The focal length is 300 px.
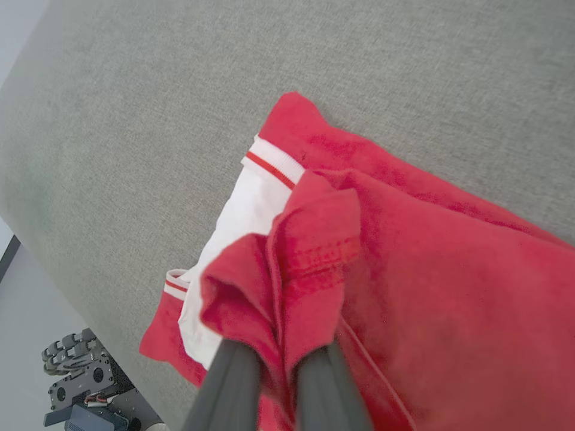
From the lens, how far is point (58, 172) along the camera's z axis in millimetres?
288

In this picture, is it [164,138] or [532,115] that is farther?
[164,138]

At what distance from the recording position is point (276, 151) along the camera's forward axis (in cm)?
15.9

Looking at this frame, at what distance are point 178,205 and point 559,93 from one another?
0.234 metres

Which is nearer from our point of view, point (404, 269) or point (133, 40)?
point (404, 269)

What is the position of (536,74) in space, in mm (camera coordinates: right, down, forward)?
(129, -73, 156)

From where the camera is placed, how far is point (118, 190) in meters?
0.246

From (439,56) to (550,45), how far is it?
54 millimetres

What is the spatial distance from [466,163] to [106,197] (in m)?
0.269

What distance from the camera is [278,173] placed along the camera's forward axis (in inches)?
6.05

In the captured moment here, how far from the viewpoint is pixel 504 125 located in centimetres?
15.5

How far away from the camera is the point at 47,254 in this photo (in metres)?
0.290

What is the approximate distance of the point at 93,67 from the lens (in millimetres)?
295

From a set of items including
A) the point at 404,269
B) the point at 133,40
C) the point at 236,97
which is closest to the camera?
the point at 404,269

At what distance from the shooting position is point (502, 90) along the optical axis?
0.522 feet

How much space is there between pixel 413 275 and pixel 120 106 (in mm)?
275

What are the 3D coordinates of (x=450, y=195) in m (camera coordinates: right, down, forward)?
(0.080, -0.010, 0.150)
